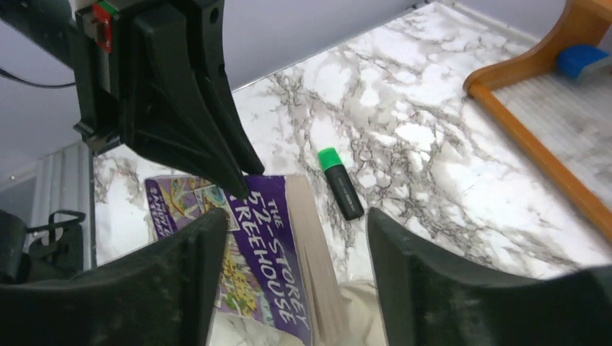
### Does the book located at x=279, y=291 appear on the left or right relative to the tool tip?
left

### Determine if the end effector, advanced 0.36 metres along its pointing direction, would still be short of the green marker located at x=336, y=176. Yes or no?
no

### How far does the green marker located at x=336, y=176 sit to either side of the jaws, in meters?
right by 0.041 metres

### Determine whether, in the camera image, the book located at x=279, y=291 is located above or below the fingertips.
below

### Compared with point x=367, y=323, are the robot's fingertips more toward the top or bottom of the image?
top

